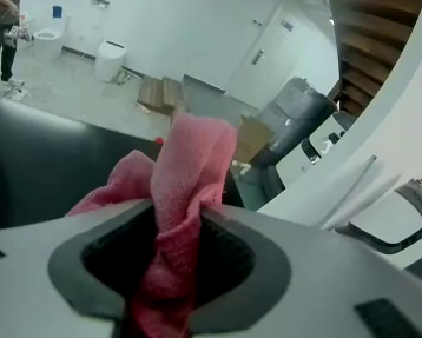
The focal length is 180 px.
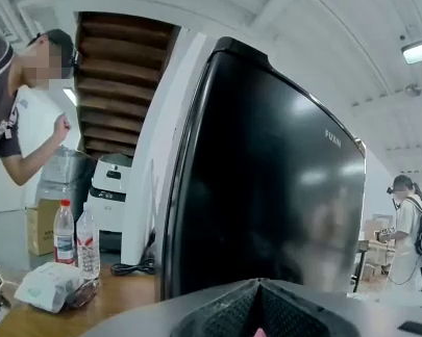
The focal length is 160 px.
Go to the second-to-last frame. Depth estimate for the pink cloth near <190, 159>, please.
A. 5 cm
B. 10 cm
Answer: B
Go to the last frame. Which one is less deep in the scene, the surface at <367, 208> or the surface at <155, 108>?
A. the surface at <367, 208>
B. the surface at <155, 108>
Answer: B
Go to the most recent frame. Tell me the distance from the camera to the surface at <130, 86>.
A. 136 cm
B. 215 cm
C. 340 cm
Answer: B
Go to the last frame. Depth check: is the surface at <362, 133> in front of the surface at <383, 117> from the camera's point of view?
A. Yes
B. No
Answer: B
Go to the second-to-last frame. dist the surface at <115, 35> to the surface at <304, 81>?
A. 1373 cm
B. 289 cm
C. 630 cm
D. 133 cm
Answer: B
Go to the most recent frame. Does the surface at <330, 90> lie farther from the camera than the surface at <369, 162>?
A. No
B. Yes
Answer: A
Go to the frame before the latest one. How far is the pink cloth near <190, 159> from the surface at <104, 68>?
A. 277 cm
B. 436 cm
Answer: A
